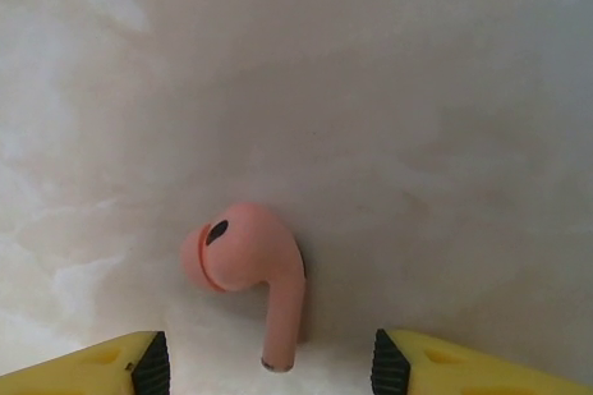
shift to point the jaws at the pink earbud at [246, 247]: 0 centimetres left / 2 centimetres up
